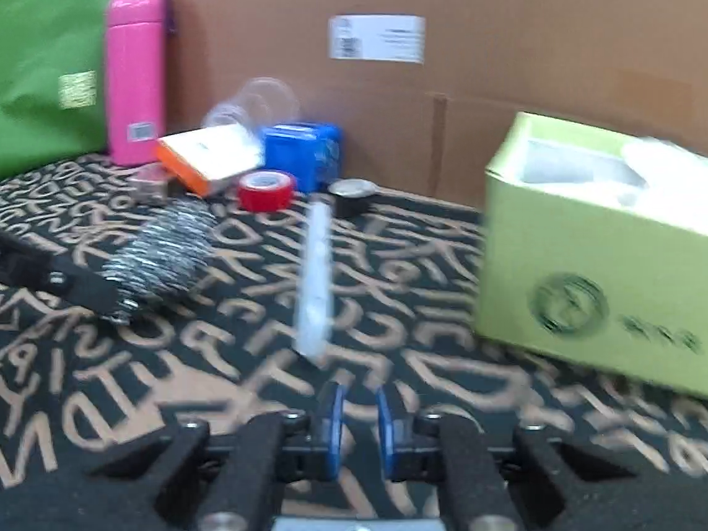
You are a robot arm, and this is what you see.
Input: Work out whether the green bag or the green box near (588, 280) is the more distant one.
Output: The green bag.
Input: More than 12 cm wide: is that true of the blue medicine box near (305, 152)? (yes/no)
Output: No.
Input: How far is the green bag near (9, 56) located from the blue medicine box near (305, 152), in cm?
Output: 38.9 cm.
